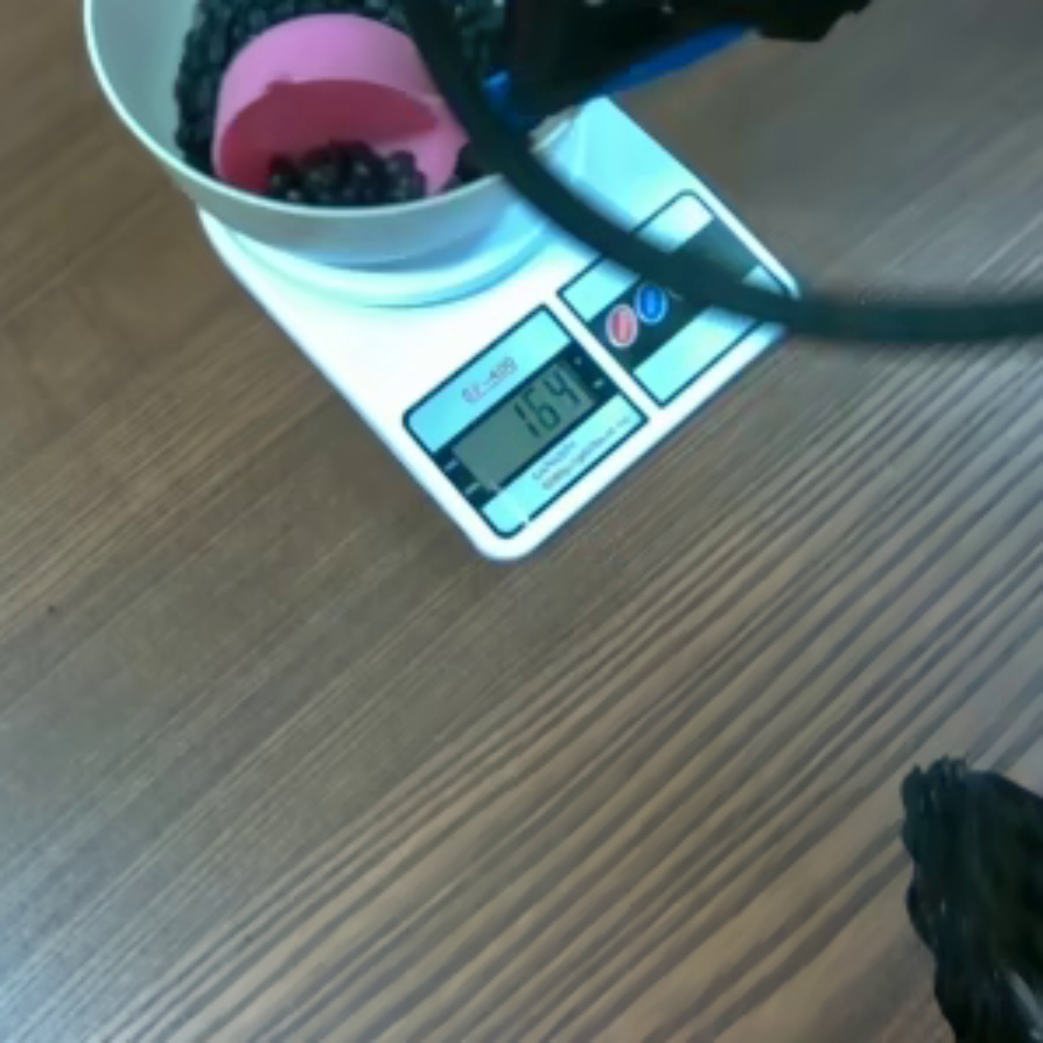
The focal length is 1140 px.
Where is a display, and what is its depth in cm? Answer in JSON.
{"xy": [551, 400], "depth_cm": 39.2}
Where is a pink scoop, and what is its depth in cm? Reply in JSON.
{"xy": [323, 82], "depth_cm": 32.7}
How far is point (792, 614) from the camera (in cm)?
38.5
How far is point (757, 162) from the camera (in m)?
0.446
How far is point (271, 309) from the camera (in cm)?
40.5
